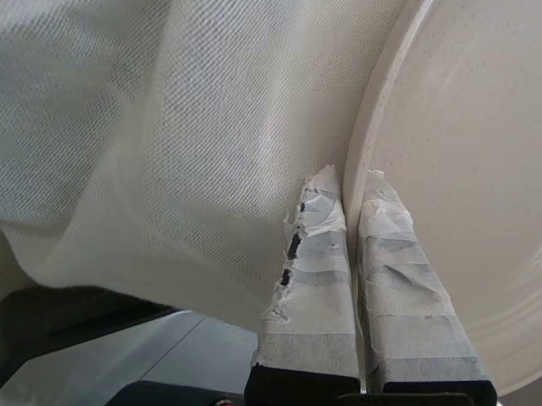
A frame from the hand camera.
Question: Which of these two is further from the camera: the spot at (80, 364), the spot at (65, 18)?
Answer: The spot at (80, 364) is further.

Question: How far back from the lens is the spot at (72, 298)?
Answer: 18.5 inches from the camera.

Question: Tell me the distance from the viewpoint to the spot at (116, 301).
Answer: About 17.3 inches from the camera.

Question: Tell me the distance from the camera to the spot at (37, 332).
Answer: The spot at (37, 332) sits about 16.7 inches away.

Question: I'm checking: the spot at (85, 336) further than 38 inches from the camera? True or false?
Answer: false

